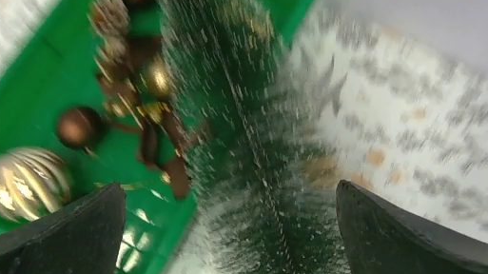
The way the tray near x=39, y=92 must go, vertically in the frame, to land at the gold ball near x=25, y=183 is down.
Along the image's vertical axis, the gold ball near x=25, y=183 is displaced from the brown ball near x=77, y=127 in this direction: down.
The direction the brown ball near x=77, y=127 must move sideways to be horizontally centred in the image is right.
